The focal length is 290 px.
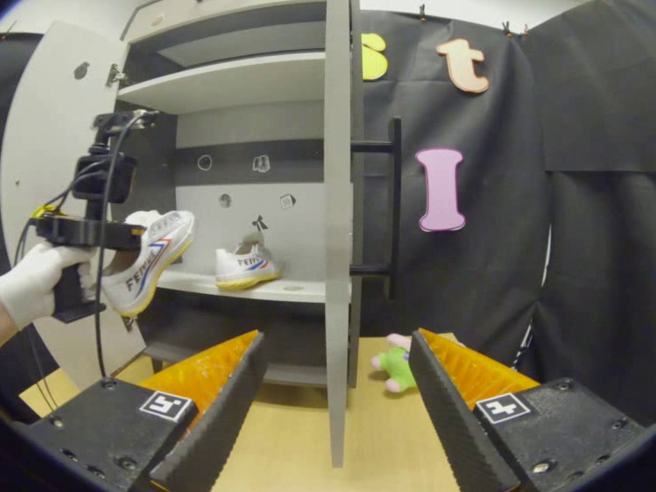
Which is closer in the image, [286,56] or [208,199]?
[286,56]

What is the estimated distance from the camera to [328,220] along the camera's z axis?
0.573ft

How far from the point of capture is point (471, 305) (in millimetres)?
974

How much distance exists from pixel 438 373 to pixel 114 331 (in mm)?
625

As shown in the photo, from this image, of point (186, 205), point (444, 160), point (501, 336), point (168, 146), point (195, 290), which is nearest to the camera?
point (195, 290)

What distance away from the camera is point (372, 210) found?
0.924 metres

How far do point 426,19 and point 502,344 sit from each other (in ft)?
5.289

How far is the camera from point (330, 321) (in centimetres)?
19.6

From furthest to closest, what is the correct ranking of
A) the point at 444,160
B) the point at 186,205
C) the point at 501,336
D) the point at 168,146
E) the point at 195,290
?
the point at 501,336 > the point at 444,160 > the point at 186,205 > the point at 168,146 > the point at 195,290

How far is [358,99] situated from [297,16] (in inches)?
11.83

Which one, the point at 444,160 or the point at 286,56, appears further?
the point at 444,160

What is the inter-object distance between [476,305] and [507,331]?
0.253 m

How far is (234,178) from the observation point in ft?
2.325

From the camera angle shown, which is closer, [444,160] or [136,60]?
[136,60]

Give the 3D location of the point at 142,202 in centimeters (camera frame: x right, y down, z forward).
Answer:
(-45.4, -11.2, 57.7)

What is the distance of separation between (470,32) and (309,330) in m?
1.371

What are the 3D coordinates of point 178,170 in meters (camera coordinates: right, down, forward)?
(-0.434, -0.237, 0.712)

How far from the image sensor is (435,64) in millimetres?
787

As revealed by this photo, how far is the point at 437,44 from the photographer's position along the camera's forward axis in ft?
2.508

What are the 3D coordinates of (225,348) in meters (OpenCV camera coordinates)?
(-0.052, 0.059, 0.128)

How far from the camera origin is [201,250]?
769 millimetres

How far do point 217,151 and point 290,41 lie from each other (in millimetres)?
387

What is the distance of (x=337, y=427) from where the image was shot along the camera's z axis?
0.778 feet
